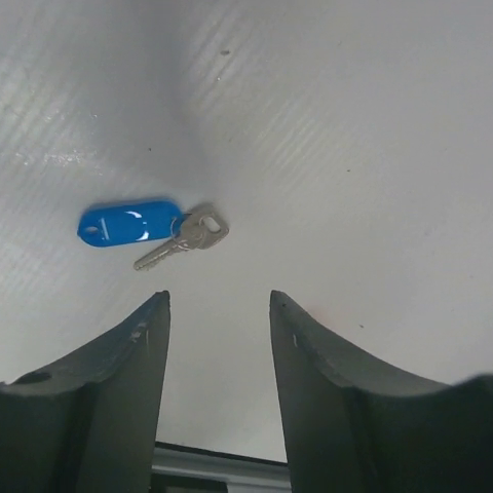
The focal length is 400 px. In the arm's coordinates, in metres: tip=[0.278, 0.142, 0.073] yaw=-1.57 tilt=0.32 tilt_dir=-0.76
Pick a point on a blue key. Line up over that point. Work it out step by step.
Blue key: pixel (155, 220)
Where the gripper would land: (192, 214)
Gap right in the image: about -0.018 m
Gap up in the image: about 0.001 m
Image right, in the arm's axes = (cos(yaw), sin(yaw)) = (cos(-1.57), sin(-1.57)) = (0.001, -1.000)
Image up, in the arm's axes = (-sin(yaw), cos(yaw)) = (1.000, 0.001)
Move = gap right * image right + gap up * image up = -0.018 * (0.001, -1.000) + 0.001 * (1.000, 0.001) = (0.001, 0.018) m
New position = tip + move = (0.278, 0.142) + (0.001, 0.018) = (0.279, 0.160) m
Length of the move = sqrt(0.001^2 + 0.018^2) = 0.018 m
Lined up before moving (within 0.02 m)? 0.018 < 0.02, so yes
